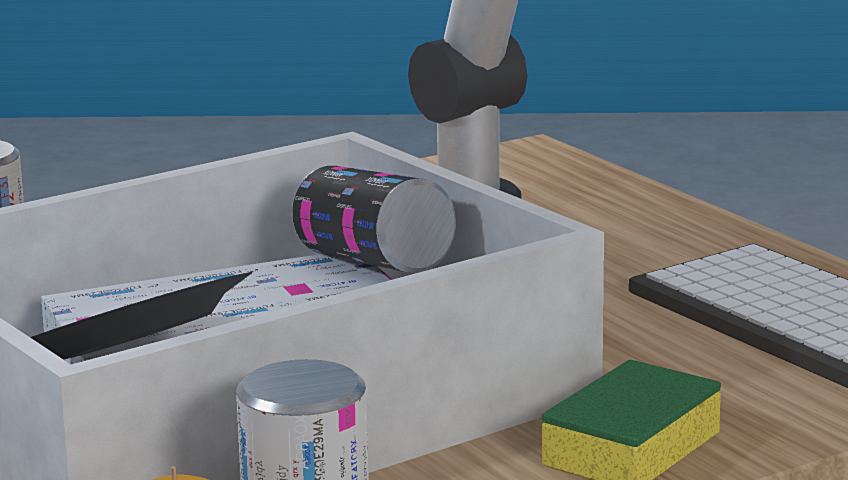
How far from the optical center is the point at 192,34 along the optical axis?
15.545ft

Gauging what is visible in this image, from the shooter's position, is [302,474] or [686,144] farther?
[686,144]

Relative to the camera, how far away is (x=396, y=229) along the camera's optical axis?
1491 millimetres

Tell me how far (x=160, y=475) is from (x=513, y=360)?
0.26 meters

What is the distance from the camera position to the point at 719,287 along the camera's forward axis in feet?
5.37

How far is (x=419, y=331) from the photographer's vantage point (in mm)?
1373

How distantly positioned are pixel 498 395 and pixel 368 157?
28.4 cm

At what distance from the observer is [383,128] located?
4686 millimetres

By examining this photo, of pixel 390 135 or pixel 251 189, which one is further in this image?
pixel 390 135

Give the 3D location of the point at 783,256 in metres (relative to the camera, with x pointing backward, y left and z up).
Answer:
(-1.695, -0.281, -0.013)

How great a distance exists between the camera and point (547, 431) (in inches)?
53.99

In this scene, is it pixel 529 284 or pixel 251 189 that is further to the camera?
pixel 251 189

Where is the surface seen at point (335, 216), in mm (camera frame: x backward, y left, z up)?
(-1530, 62, 17)

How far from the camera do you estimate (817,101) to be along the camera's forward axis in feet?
15.57

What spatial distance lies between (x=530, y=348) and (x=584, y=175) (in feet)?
1.78

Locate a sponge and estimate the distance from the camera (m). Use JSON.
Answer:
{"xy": [631, 423], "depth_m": 1.354}

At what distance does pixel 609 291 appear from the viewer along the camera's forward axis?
1676 mm

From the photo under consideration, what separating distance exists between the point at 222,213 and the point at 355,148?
0.12m
